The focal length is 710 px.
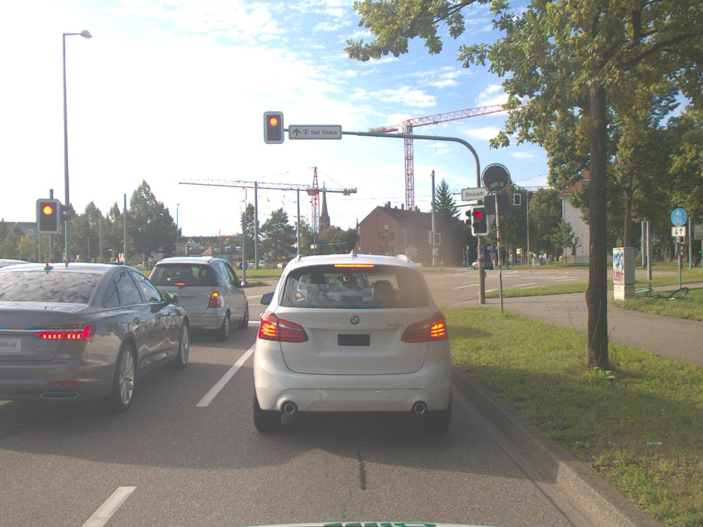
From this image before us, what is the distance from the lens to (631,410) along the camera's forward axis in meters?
6.29

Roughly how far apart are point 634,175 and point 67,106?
75.8 ft

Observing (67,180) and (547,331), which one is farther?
(67,180)

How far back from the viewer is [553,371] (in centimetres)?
832

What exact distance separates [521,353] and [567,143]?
24.1 m

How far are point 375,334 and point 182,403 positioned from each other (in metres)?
2.77

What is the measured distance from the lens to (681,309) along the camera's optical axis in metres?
16.2

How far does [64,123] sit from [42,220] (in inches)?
276

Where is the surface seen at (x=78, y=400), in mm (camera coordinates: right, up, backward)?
(-2410, -1151, -6246)

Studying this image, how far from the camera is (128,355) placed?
23.2ft

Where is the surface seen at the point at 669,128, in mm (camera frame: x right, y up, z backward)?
(14085, 5684, -31564)

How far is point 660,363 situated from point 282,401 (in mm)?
5241

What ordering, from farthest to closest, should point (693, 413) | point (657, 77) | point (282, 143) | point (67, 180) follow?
point (67, 180)
point (282, 143)
point (657, 77)
point (693, 413)

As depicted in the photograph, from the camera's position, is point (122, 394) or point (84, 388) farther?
point (122, 394)

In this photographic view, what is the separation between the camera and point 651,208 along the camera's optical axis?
112ft

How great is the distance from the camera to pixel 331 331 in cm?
594

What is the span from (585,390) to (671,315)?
32.5 ft

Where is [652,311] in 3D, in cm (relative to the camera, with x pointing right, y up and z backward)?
(726, -110, -1723)

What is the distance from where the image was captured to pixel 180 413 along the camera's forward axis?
7208 mm

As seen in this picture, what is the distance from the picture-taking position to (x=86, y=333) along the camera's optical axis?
6.41m

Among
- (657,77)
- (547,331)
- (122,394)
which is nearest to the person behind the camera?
(122,394)

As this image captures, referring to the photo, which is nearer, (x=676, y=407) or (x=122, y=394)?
(x=676, y=407)

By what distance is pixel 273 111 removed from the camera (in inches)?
907
